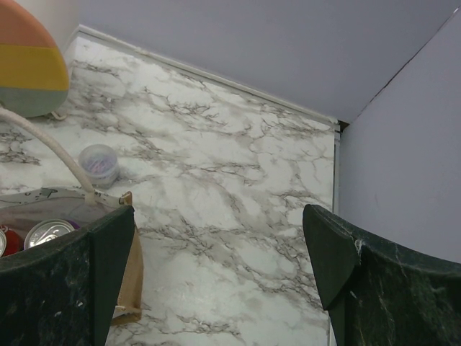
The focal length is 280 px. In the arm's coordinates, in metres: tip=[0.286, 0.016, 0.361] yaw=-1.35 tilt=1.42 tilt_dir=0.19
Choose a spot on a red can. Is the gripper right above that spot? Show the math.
Red can: at (11, 243)
Spot straight below the gripper: (170, 296)
Gap right in the picture ≈ -0.193 m
Gap up in the picture ≈ 0.038 m
Picture right, in the arm's axes = (cos(yaw), sin(yaw)) = (cos(-1.35), sin(-1.35)) = (0.219, -0.976)
Picture up, in the arm's axes = (-sin(yaw), cos(yaw)) = (0.976, 0.219)
Move = gap right · picture right + gap up · picture up = -0.193 · (0.219, -0.976) + 0.038 · (0.976, 0.219) = (-0.005, 0.197) m
Target = tip + move = (0.286, 0.016) + (-0.005, 0.197) = (0.281, 0.213) m
Length of the move = √((-0.005)² + 0.197²) = 0.197 m
Lined up (within 0.02 m)? 0.197 ≥ 0.02, so no
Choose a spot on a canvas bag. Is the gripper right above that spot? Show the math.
Canvas bag: at (82, 205)
Spot straight below the gripper: (170, 296)
Gap right in the picture ≈ -0.131 m
Gap up in the picture ≈ 0.094 m
Picture right, in the arm's axes = (cos(yaw), sin(yaw)) = (cos(-1.35), sin(-1.35)) = (0.219, -0.976)
Picture up, in the arm's axes = (-sin(yaw), cos(yaw)) = (0.976, 0.219)
Move = gap right · picture right + gap up · picture up = -0.131 · (0.219, -0.976) + 0.094 · (0.976, 0.219) = (0.063, 0.148) m
Target = tip + move = (0.286, 0.016) + (0.063, 0.148) = (0.349, 0.164) m
Length of the move = √(0.063² + 0.148²) = 0.161 m
Lined up (within 0.02 m)? 0.161 ≥ 0.02, so no
